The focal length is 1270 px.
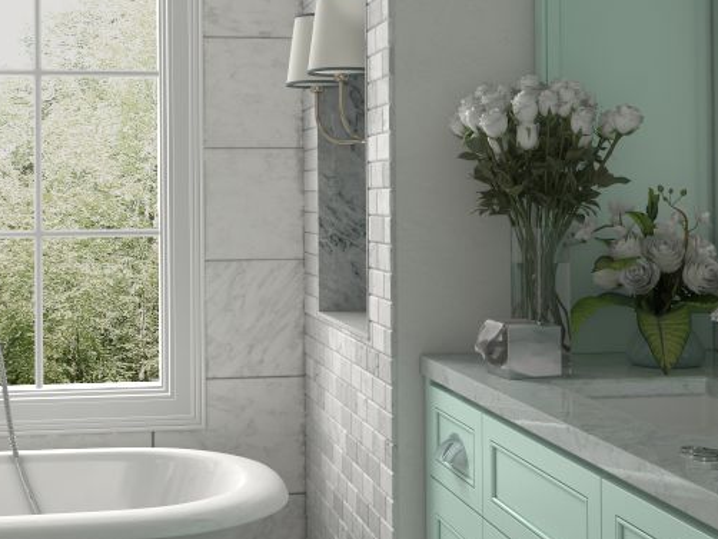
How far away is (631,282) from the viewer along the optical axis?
2.75 m

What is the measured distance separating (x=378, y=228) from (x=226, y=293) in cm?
114

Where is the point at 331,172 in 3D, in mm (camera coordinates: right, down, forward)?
(-87, -301, 3903)

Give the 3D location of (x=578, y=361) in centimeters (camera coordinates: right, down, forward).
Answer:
(49, 20, 292)

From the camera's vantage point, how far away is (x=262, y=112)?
413cm

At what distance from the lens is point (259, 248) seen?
415 cm

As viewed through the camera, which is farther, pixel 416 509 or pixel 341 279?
pixel 341 279

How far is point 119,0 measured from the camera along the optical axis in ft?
29.4

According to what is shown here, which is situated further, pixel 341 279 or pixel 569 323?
pixel 341 279

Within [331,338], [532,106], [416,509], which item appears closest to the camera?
[532,106]

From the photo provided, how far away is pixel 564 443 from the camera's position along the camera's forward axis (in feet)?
7.01

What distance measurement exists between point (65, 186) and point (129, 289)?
875 millimetres

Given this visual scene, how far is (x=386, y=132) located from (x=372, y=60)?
0.23 metres

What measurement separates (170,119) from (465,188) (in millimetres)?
1377

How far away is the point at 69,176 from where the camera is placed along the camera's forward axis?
8.97m

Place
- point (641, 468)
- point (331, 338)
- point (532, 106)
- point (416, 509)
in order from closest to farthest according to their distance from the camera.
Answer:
point (641, 468) → point (532, 106) → point (416, 509) → point (331, 338)

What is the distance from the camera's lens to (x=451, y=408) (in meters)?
2.80

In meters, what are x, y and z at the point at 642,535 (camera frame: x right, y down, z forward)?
(0.40, 0.38, 1.86)

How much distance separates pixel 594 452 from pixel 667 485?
0.25 m

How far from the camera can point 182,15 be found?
13.3 ft

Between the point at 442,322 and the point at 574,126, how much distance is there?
61 centimetres

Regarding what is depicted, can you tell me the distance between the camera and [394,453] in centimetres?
303

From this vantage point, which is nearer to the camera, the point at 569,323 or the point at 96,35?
the point at 569,323
